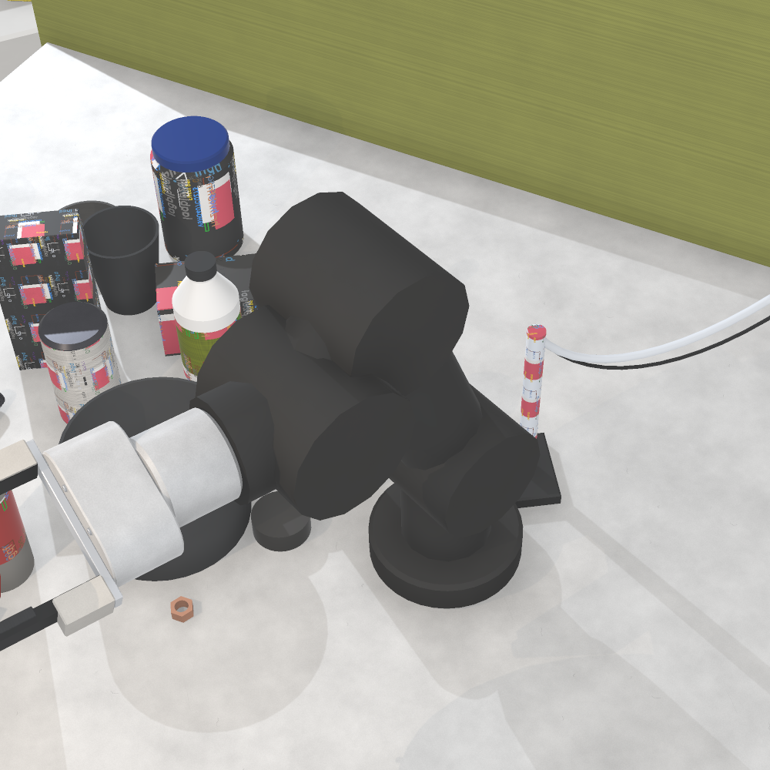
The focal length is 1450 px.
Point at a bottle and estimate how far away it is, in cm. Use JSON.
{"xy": [202, 309], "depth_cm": 139.4}
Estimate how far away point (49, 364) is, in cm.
139.1
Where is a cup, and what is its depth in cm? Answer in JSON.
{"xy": [127, 272], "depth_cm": 150.7}
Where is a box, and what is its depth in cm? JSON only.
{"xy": [41, 275], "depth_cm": 141.8}
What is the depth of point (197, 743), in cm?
121.0
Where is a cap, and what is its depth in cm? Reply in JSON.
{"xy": [279, 523], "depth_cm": 133.8}
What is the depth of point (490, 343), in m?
1.52
